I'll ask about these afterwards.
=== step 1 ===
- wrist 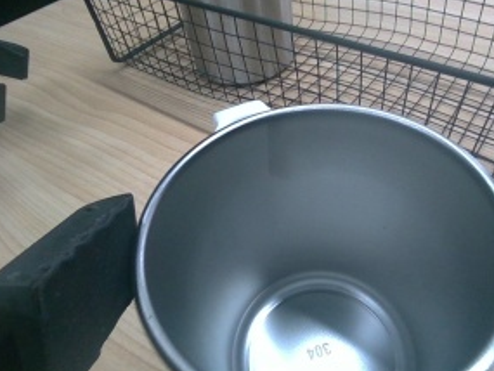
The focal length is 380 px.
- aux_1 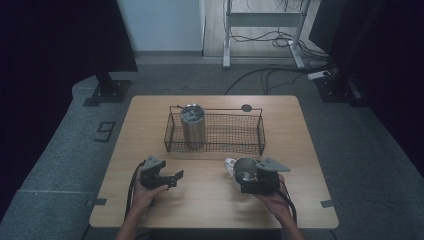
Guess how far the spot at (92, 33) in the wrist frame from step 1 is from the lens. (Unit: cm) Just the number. 42.8
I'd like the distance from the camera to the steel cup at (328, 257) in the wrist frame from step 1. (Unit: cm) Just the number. 11.5
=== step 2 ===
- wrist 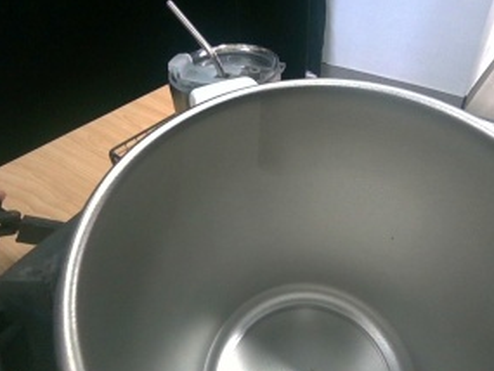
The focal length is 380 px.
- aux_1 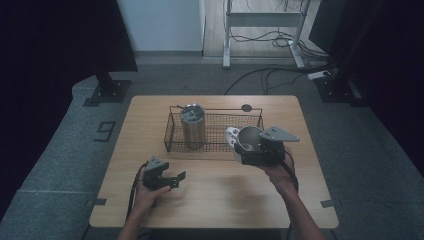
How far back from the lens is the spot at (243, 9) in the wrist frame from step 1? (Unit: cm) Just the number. 27.0
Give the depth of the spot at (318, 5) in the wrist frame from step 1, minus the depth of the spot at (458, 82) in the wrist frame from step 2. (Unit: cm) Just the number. -125.0
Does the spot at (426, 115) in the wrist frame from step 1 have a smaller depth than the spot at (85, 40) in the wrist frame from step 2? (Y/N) Y.
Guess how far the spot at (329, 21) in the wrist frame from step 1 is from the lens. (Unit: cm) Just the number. 36.4
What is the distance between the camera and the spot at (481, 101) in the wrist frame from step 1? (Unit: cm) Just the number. 25.6
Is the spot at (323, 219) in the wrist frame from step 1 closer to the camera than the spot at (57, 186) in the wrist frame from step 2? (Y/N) Y.
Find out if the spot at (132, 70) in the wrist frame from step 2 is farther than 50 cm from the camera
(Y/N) Y.
